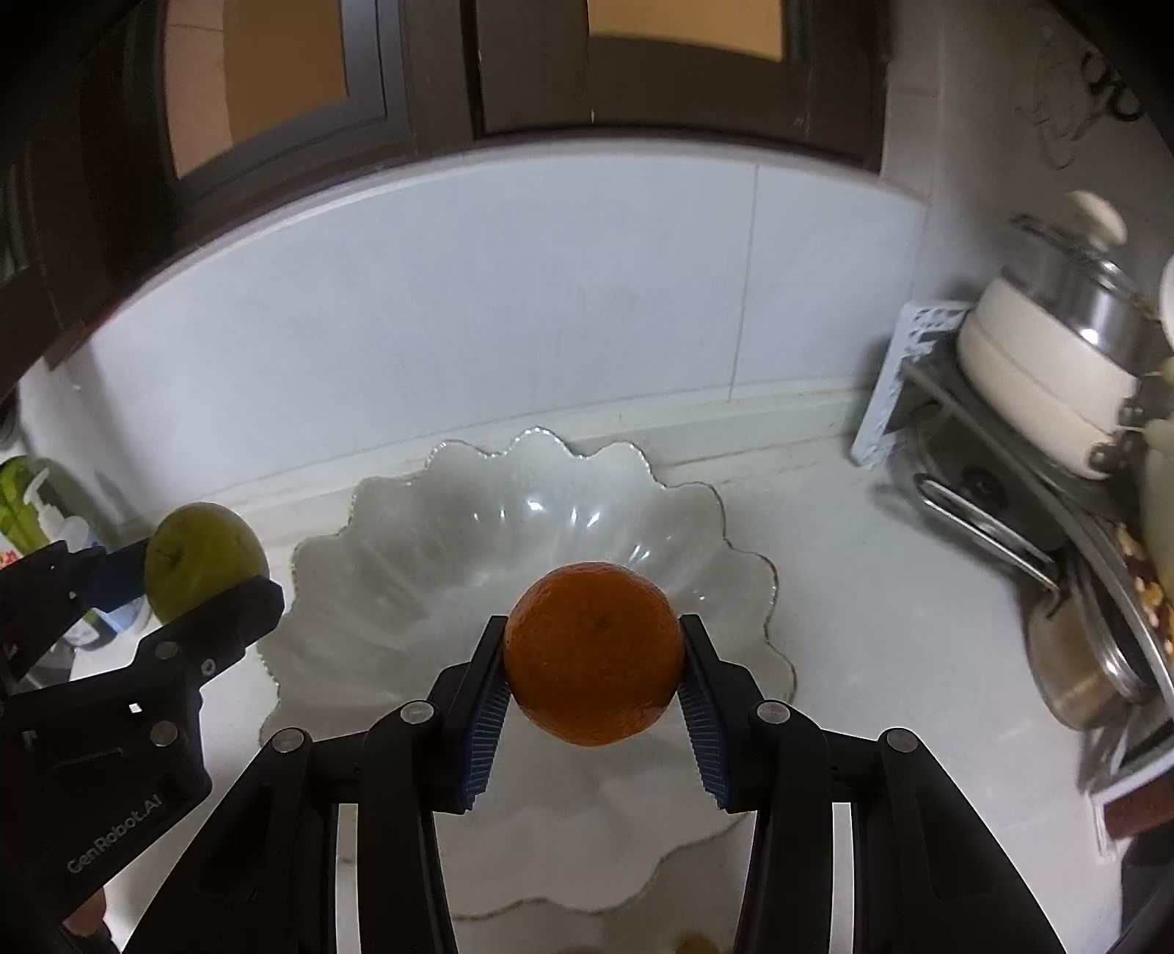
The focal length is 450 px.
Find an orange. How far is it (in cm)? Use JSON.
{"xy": [593, 637], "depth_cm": 9.3}
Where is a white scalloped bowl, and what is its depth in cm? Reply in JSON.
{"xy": [438, 551], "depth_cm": 29.8}
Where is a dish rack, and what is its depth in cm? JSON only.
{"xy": [919, 332], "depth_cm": 26.0}
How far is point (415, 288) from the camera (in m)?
0.240
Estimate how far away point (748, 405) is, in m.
0.361
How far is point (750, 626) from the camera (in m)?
0.218
